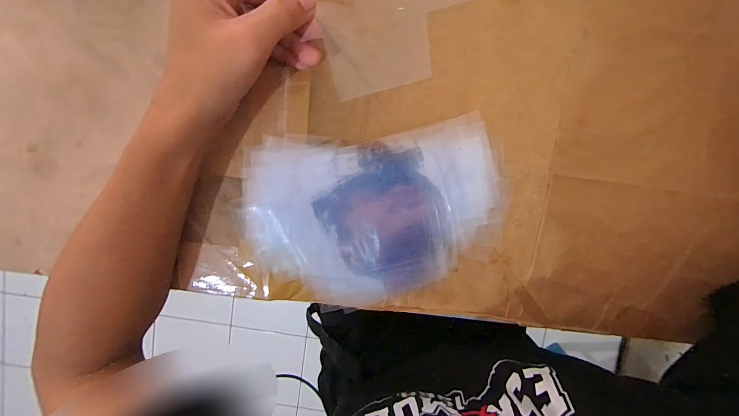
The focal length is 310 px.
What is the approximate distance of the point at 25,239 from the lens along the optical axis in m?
0.292

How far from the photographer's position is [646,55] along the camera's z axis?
253 mm

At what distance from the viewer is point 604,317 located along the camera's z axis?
0.968 feet

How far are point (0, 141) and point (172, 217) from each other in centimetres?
18.2

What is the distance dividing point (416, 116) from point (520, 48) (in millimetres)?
98

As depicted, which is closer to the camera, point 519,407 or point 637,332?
point 519,407

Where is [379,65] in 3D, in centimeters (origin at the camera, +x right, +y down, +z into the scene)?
(0.8, -11.7, 25.8)

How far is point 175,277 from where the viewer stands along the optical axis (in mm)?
282

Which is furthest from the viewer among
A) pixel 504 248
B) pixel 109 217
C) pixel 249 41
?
pixel 504 248

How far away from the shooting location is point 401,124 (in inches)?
10.53

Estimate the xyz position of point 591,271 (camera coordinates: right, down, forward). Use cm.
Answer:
(20.3, 5.8, 28.8)

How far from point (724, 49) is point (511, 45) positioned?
6.64 inches

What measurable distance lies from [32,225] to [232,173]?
196 millimetres

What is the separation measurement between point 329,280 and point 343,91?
0.163 metres

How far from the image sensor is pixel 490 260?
28.6cm

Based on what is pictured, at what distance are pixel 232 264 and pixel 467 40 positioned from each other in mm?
278

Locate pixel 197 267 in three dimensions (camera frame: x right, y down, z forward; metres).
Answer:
(-0.156, 0.054, 0.287)

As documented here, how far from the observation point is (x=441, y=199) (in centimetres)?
26.5

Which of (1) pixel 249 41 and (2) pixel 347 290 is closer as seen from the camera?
(1) pixel 249 41

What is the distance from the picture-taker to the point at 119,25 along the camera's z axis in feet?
0.866

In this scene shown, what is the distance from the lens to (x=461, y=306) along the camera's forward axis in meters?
0.296

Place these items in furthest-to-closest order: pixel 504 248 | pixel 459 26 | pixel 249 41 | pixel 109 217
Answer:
pixel 504 248 → pixel 459 26 → pixel 109 217 → pixel 249 41

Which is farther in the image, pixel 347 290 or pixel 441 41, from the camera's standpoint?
pixel 347 290
